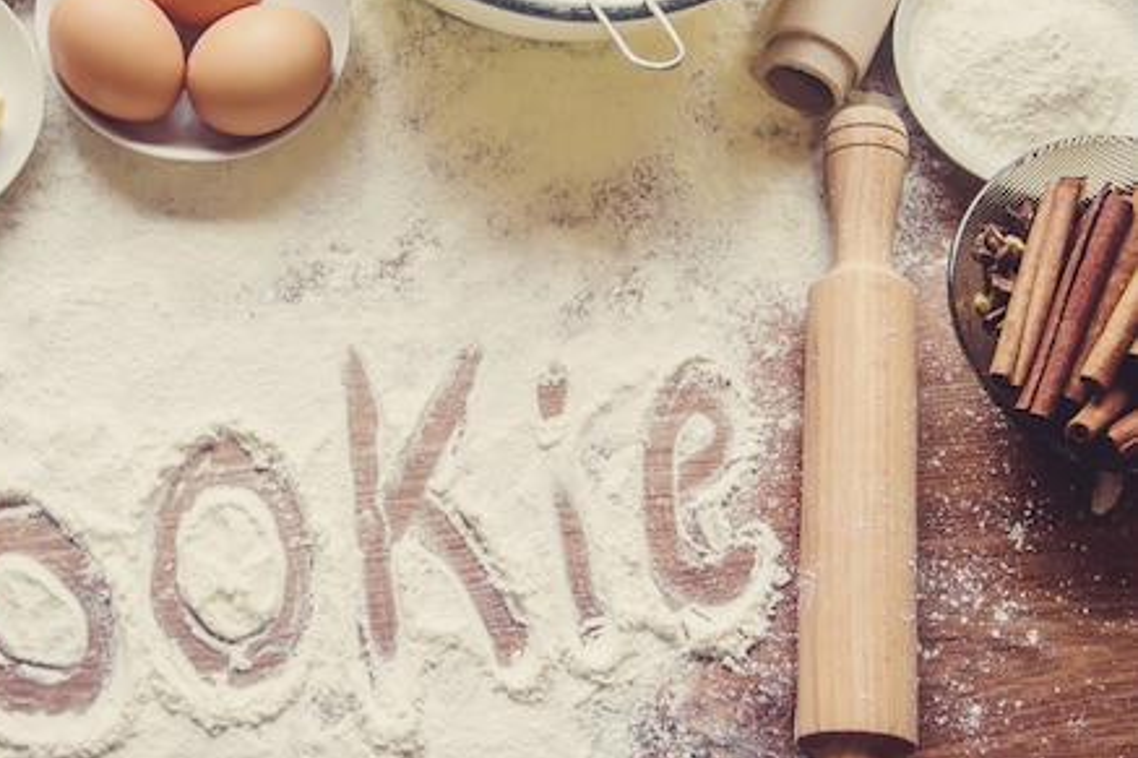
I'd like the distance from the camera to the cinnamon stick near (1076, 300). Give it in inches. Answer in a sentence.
Measured from the camera, the cinnamon stick near (1076, 300) is 35.1 inches away.

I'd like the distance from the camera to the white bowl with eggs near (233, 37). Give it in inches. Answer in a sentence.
From the look of it, the white bowl with eggs near (233, 37) is 36.3 inches from the camera.

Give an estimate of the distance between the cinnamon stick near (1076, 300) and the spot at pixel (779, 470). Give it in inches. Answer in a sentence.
The actual distance between the cinnamon stick near (1076, 300) and the spot at pixel (779, 470) is close to 4.9 inches.

